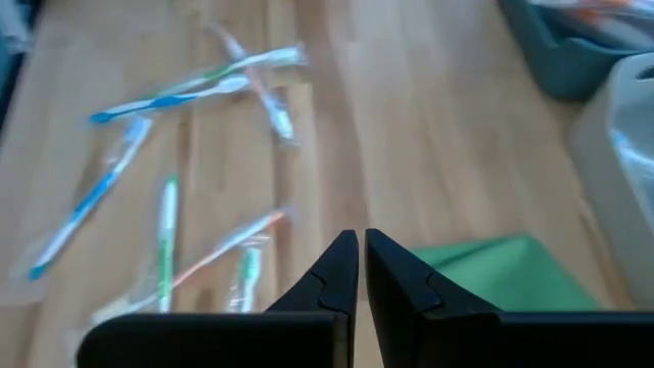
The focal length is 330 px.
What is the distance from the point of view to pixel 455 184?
30.3 cm

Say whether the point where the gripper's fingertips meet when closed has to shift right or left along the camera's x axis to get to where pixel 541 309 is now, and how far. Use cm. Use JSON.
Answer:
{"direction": "right", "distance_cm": 14.3}

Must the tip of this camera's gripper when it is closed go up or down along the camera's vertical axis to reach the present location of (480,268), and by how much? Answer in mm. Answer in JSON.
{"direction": "down", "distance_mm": 49}

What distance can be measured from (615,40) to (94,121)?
1.739ft

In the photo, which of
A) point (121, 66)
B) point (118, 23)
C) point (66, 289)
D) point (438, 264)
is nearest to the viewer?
point (438, 264)

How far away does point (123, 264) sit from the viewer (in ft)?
0.987

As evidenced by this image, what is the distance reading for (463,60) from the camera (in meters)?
0.351

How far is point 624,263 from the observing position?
25.2 cm

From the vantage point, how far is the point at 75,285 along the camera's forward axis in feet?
0.975

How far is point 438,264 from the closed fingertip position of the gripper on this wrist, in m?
0.183

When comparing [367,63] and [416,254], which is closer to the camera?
[416,254]

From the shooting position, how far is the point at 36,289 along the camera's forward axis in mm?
298

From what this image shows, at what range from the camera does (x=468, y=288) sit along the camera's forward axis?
0.259 metres

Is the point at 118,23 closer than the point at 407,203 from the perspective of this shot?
No

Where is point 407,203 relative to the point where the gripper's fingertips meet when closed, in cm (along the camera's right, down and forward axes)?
(5.6, 0.0, 19.1)

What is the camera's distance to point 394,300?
0.231ft

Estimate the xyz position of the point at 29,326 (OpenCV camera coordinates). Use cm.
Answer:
(-26.7, 12.5, 28.7)

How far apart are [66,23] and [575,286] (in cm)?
63.5

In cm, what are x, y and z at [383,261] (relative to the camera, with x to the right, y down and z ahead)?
(1.2, 1.9, 8.0)

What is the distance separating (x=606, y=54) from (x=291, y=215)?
28.3cm

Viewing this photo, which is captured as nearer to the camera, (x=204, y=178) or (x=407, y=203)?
(x=407, y=203)

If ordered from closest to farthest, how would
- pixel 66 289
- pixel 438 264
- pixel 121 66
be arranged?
pixel 438 264 → pixel 66 289 → pixel 121 66

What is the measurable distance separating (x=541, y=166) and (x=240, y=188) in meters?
0.282

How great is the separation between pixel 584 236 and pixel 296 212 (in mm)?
248

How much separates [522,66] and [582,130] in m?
0.101

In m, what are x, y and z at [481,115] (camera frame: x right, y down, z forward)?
(0.147, -0.068, 0.325)

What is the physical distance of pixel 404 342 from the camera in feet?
0.216
